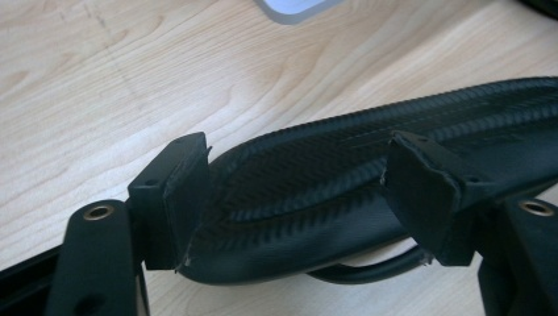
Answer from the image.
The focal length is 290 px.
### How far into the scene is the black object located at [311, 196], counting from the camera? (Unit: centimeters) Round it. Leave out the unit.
17

